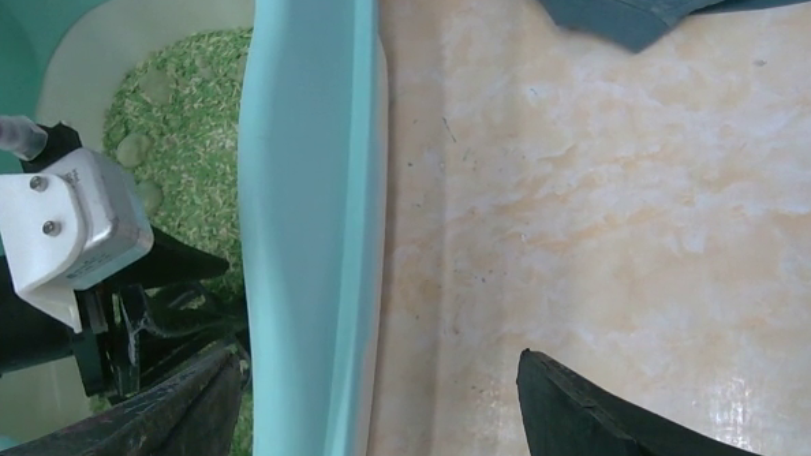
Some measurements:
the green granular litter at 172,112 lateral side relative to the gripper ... left
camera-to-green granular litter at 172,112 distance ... 49.5 centimetres
